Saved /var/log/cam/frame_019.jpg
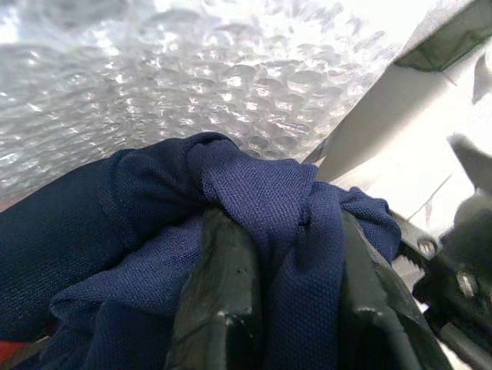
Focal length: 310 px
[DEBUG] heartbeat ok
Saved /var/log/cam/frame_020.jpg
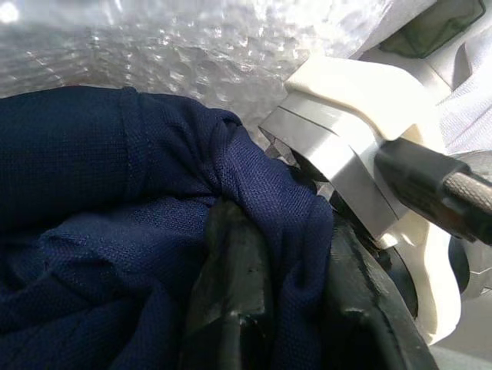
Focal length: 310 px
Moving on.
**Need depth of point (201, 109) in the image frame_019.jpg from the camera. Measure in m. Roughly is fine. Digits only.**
0.10

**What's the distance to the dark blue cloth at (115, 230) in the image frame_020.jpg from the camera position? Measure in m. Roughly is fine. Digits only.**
0.08

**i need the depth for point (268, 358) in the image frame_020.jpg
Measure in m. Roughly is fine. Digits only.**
0.06

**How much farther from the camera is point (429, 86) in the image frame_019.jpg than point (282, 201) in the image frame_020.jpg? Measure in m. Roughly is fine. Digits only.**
0.32

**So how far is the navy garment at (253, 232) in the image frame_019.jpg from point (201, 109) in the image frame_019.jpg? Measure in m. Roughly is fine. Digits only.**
0.05

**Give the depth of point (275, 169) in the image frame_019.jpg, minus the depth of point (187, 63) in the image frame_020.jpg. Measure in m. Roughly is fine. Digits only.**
-0.02

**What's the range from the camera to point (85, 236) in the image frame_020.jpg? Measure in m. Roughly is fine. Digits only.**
0.08

